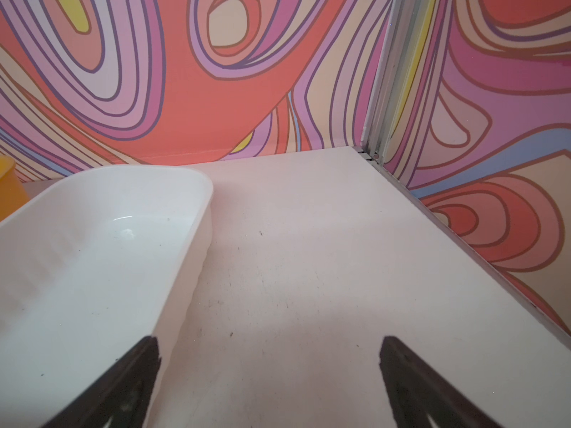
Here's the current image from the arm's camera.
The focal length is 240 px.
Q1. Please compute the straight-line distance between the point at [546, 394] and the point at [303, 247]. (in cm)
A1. 19.3

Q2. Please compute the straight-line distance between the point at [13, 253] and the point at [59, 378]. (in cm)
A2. 10.8

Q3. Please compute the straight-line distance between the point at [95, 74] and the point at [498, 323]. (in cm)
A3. 53.5

